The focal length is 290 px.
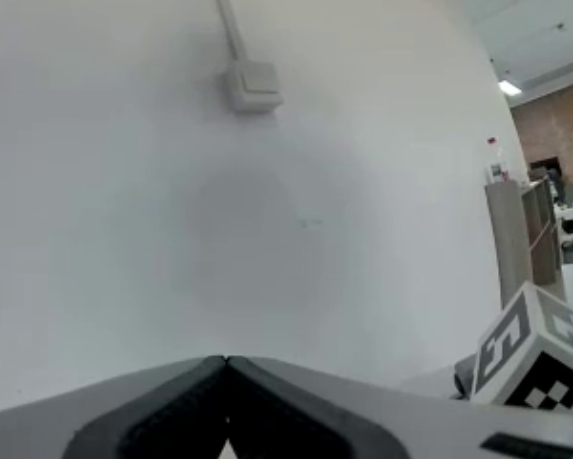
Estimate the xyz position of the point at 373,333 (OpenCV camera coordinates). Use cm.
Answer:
(19.4, 22.7, 62.1)

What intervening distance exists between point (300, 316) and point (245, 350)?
0.393 feet

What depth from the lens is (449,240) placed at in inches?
33.42

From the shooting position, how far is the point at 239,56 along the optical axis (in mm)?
493

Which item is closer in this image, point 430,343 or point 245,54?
point 245,54

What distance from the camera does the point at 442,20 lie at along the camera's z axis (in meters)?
1.224

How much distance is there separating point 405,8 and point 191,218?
1.224m

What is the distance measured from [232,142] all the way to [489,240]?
1.071 m

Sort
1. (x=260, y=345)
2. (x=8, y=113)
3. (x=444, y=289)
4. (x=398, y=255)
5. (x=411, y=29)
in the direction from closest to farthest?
(x=8, y=113)
(x=260, y=345)
(x=398, y=255)
(x=444, y=289)
(x=411, y=29)

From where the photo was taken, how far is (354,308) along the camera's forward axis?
59.4cm

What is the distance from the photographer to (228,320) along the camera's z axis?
1.449ft

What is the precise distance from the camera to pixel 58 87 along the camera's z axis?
1.039 feet

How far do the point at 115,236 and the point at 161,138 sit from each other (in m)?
0.167

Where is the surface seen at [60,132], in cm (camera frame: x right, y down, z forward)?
(-31.8, -13.9, 31.9)

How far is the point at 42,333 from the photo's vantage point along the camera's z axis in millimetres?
290

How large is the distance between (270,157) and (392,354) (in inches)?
20.75

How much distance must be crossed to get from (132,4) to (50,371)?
2.043 ft

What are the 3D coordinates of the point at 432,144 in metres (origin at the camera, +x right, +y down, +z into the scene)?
(0.463, -0.259, 0.862)

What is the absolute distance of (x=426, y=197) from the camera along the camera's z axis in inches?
31.41

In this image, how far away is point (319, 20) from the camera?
654mm

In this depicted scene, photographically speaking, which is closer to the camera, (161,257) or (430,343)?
(161,257)

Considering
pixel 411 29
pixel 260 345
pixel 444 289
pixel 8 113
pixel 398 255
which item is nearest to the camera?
pixel 8 113
